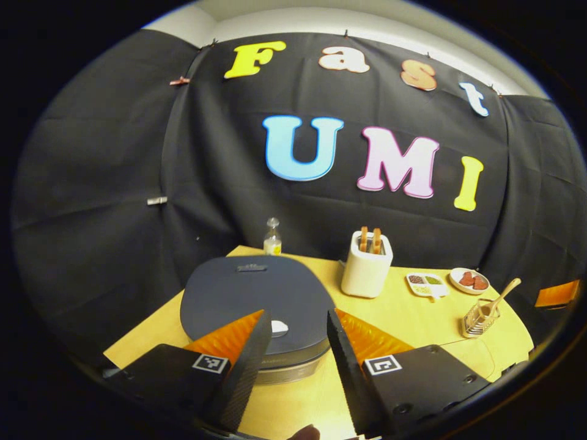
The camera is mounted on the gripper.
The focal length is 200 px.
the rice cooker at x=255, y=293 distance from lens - 27 cm.
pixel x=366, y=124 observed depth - 70 cm.
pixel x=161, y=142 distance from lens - 74 cm.
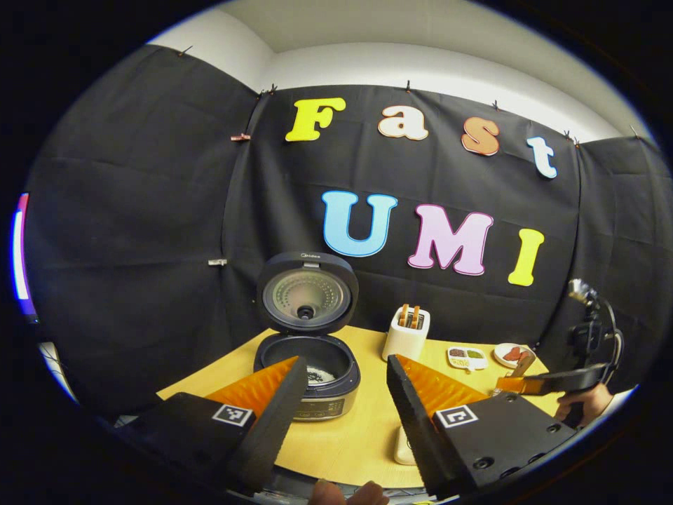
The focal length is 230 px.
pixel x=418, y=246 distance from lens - 94 cm.
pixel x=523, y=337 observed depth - 80 cm.
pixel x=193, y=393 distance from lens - 38 cm.
